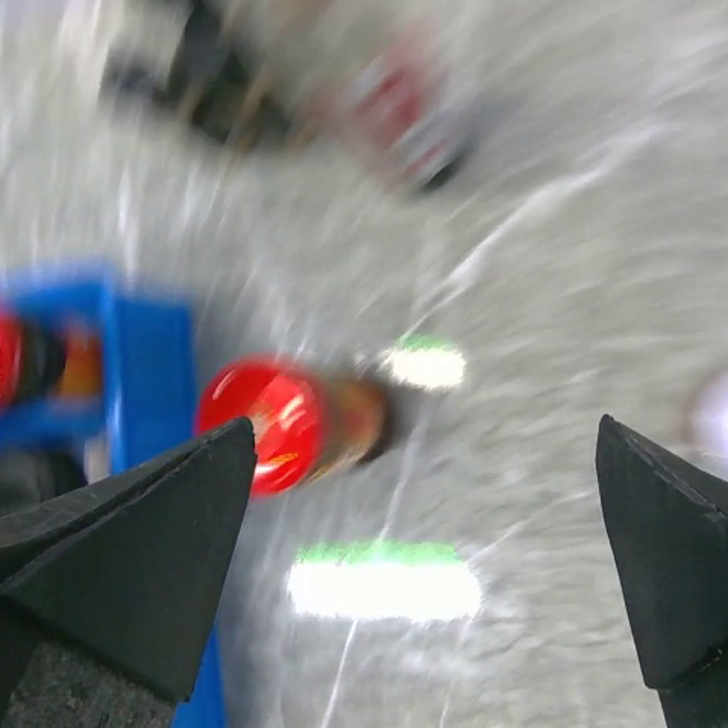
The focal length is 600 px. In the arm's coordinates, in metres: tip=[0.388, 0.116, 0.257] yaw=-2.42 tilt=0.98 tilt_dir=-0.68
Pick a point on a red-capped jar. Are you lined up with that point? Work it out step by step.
Red-capped jar: pixel (317, 425)
Where the gripper would land if lowered vertically: (532, 421)
Error right in the picture ≈ -0.085 m
Error up in the picture ≈ 0.000 m
Picture right, in the arm's axes = (cos(yaw), sin(yaw)) = (cos(-2.42), sin(-2.42)) = (-0.751, -0.661)
Picture up, in the arm's axes = (-sin(yaw), cos(yaw)) = (0.661, -0.751)
Move = error right · picture right + error up · picture up = -0.085 · (-0.751, -0.661) + 0.000 · (0.661, -0.751) = (0.064, 0.056) m
New position = tip + move = (0.388, 0.116) + (0.064, 0.056) = (0.452, 0.172) m
Length of the move = √(0.064² + 0.056²) = 0.085 m
Lined up (within 0.02 m)? 0.085 ≥ 0.02, so no
